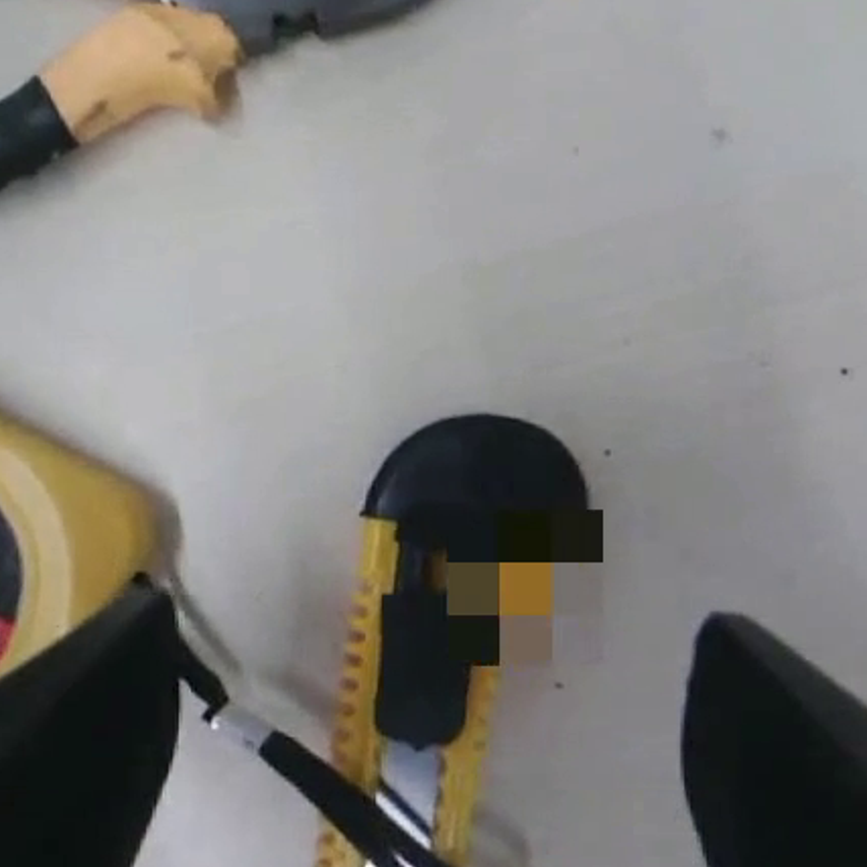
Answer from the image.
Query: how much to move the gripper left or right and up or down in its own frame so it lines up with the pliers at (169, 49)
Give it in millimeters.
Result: You'd move 42 millimeters to the left and 73 millimeters up.
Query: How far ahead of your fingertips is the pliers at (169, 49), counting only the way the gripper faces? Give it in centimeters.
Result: 8.1 centimeters from the fingertips.
